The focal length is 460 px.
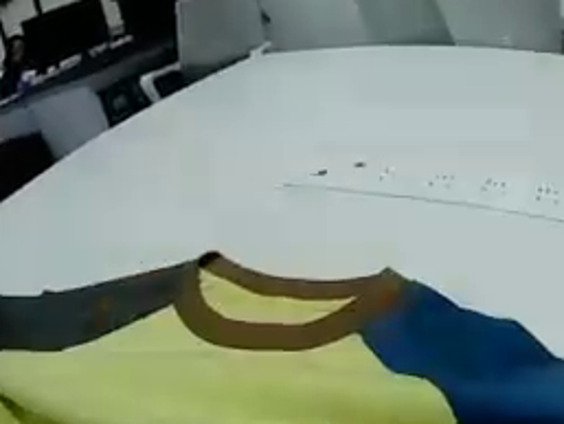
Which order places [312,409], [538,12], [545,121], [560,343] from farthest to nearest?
1. [538,12]
2. [545,121]
3. [560,343]
4. [312,409]

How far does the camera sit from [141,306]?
285 millimetres

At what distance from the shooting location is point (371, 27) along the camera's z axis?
5.555 feet

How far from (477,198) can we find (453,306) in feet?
0.431

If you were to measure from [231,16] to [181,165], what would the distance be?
188.7cm

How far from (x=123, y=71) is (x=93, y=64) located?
0.353 m

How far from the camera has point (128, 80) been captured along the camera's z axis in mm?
2074

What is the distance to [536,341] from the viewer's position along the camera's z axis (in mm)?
185

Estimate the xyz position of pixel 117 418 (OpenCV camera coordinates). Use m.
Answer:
(-0.070, 0.083, 0.171)

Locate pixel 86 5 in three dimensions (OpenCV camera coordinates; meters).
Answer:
(-1.244, -1.382, 2.602)

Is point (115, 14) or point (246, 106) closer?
point (246, 106)

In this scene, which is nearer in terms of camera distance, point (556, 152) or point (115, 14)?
point (556, 152)

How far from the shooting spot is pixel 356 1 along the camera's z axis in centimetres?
167.3

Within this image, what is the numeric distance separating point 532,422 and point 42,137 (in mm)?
2532

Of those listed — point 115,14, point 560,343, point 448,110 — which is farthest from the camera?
point 115,14

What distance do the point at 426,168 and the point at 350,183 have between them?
0.223 feet

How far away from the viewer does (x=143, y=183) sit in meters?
0.490

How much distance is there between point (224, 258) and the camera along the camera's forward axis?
311 mm

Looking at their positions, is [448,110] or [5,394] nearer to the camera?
[5,394]

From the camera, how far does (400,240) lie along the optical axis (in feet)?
0.970

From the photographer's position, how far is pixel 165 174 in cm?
49.5

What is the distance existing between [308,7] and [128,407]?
240.9 cm

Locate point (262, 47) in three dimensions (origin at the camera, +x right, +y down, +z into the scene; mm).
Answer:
(-93, -739, 1978)
